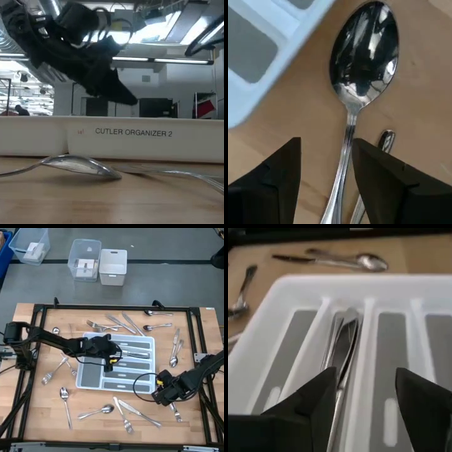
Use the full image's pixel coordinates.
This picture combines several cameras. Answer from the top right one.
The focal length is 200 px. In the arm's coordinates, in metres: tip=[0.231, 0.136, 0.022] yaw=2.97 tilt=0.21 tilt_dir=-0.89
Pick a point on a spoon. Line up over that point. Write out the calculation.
Spoon: pixel (364, 53)
Spot straight below the gripper: (332, 129)
Offset right in the image ≈ 0.018 m
Offset up in the image ≈ 0.050 m
Image right, in the arm's axes = (cos(yaw), sin(yaw)) = (cos(2.97), sin(2.97)) = (-0.985, 0.171)
Image up, in the arm's axes = (-sin(yaw), cos(yaw)) = (-0.171, -0.985)
Move = offset right × image right + offset up × image up = 0.018 × (-0.985, 0.171) + 0.050 × (-0.171, -0.985) = (-0.026, -0.046) m
New position = tip + move = (0.231, 0.136) + (-0.026, -0.046) = (0.205, 0.090) m
Distance to move = √((-0.026)² + (-0.046)²) = 0.053 m
Lined up before the move (within 0.02 m)? 0.053 ≥ 0.02, so no
